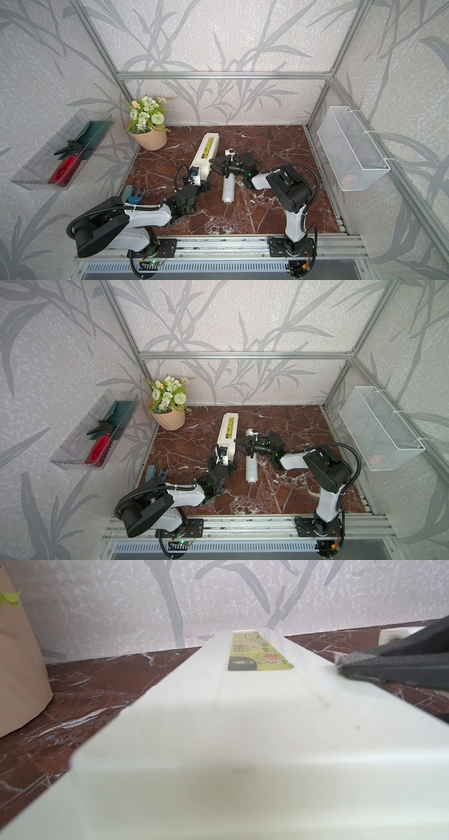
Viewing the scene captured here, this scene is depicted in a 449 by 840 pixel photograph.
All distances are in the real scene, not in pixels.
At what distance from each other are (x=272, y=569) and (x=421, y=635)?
469mm

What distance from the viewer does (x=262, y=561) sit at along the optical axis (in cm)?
48.1

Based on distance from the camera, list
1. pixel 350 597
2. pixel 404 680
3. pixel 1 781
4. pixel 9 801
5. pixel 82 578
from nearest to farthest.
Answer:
pixel 404 680
pixel 9 801
pixel 1 781
pixel 82 578
pixel 350 597

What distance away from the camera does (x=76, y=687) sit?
0.467 metres

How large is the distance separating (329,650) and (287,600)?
14.7 cm

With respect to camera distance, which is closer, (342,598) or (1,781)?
(1,781)

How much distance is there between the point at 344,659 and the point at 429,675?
0.091 feet

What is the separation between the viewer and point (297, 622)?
1.818 ft

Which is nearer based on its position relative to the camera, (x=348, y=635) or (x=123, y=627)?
(x=348, y=635)

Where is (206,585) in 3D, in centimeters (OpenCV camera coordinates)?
(-3.4, -22.4, 50.5)

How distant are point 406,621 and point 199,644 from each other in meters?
0.528

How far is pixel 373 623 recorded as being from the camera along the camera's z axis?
0.561 m

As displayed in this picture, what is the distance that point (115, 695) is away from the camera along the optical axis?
1.418 ft

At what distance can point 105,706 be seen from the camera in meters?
0.415

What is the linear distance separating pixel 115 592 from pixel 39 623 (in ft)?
0.546

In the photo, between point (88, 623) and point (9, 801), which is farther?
point (88, 623)

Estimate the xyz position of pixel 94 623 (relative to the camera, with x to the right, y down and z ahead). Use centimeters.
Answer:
(-26.5, -15.1, 53.8)

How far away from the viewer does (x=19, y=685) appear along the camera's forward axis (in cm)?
37.0

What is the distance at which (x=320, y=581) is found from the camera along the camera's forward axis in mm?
506

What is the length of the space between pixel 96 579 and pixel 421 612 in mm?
743

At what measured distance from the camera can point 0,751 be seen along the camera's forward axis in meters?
0.366

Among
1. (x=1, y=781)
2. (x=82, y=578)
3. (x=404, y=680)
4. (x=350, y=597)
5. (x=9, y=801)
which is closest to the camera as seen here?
(x=404, y=680)

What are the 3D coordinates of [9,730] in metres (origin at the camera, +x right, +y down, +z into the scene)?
(-0.292, 0.037, 0.382)
